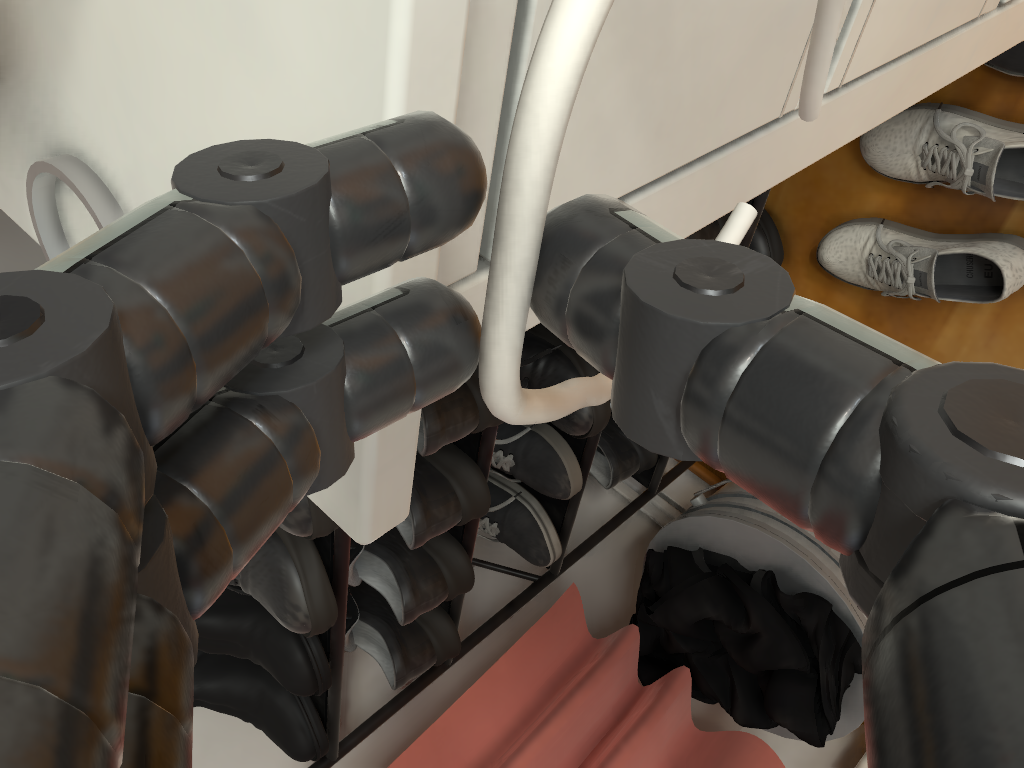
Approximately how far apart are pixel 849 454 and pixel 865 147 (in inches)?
44.11

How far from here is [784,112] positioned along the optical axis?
43.9 cm

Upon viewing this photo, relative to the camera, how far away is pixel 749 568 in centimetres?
107.8

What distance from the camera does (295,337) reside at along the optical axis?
0.116 metres

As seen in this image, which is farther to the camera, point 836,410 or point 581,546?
point 581,546

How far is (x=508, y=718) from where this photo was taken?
3.549 feet

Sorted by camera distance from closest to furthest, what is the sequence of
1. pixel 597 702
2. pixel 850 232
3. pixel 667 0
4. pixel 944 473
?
pixel 944 473 < pixel 667 0 < pixel 597 702 < pixel 850 232

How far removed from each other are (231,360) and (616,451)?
126.7 cm

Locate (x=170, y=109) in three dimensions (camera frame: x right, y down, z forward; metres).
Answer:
(-0.099, -0.080, 0.285)

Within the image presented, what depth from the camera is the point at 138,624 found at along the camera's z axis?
0.083 m

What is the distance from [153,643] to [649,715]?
103.4cm

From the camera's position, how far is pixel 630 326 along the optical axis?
0.344 ft

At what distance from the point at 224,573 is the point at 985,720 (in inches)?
2.74

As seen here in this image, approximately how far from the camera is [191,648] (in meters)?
0.089

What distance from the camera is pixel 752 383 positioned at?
9.5 centimetres

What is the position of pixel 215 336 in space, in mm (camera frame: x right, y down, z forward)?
(-26, -4, 87)

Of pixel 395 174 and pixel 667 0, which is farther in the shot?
pixel 667 0

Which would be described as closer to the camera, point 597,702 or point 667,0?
point 667,0

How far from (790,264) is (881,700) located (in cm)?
128.6

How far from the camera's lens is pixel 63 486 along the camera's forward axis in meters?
0.063

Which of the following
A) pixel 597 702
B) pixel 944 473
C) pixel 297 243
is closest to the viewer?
pixel 944 473

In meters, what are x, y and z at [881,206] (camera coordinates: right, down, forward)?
(0.444, -0.213, 1.175)

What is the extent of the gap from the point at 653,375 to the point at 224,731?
3.926ft
